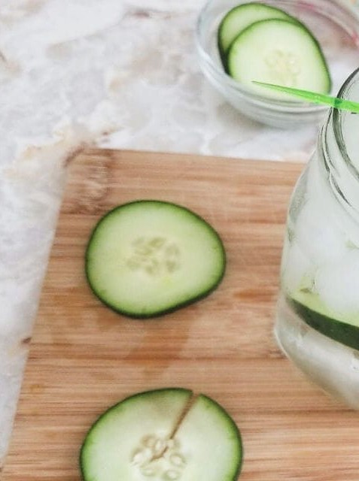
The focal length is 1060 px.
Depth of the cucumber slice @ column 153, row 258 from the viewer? 35.9cm
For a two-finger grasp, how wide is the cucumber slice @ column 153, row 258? 4.7cm
